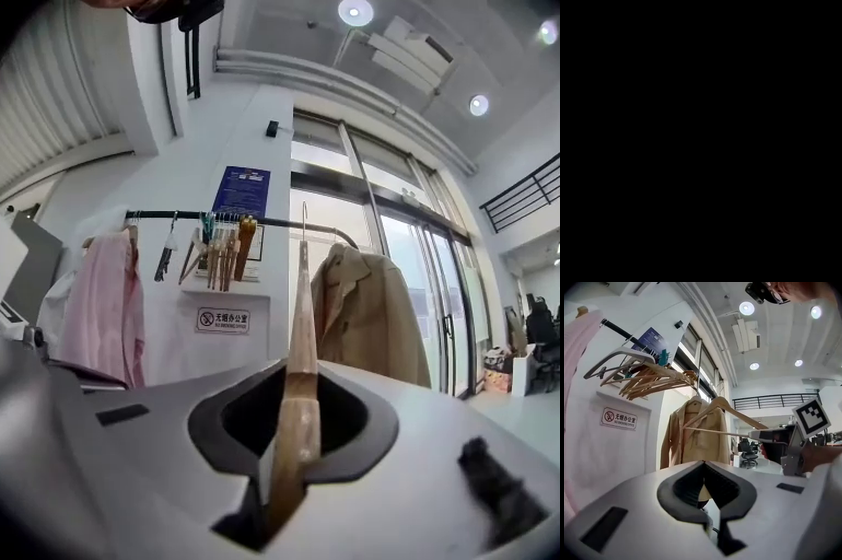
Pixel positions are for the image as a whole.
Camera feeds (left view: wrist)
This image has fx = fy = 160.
Give the depth of the spot at column 376, row 144 relative to the camera.
(A) 242.6 cm
(B) 130.1 cm
Answer:
A
Give the depth of the rail at column 281, row 224 relative to the camera.
(A) 351.0 cm
(B) 56.6 cm
(C) 104.0 cm
(D) 191.1 cm
Answer:
B
Give the depth of the spot at column 180, row 256 relative to the camera.
(A) 80.2 cm
(B) 121.4 cm
Answer:
A
